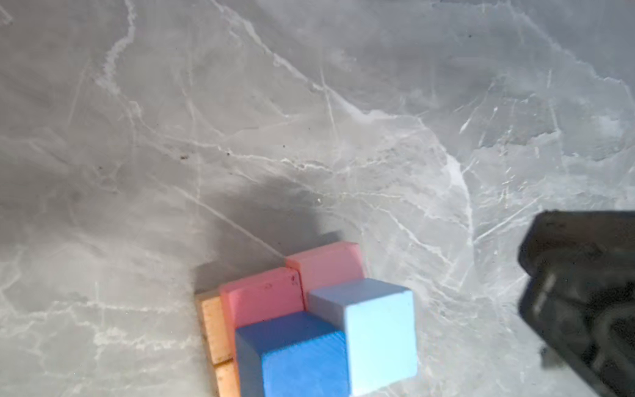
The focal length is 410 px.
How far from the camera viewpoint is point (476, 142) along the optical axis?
247mm

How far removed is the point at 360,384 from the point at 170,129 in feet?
0.38

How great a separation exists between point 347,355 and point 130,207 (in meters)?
0.10

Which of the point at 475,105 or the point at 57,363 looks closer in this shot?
the point at 57,363

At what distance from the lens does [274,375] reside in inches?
4.78

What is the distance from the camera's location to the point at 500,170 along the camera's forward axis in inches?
10.09

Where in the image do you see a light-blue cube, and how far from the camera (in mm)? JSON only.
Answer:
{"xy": [381, 333], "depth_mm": 141}

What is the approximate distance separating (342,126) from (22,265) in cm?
14.1

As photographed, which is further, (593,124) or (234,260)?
(593,124)

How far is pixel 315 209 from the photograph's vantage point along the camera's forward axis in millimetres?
196

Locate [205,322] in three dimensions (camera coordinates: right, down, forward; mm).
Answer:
(-44, 46, 158)

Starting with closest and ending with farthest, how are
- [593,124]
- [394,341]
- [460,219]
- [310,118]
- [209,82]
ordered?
[394,341]
[209,82]
[310,118]
[460,219]
[593,124]

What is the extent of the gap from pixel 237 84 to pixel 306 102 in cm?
3.3

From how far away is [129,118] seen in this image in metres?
0.16

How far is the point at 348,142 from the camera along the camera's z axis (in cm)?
20.6

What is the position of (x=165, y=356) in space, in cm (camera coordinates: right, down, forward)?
(-6.2, 6.0, 16.4)

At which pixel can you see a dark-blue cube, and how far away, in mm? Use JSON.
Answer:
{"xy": [294, 378], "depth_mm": 124}

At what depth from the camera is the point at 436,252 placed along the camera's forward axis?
9.10 inches

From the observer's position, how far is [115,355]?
15.6cm
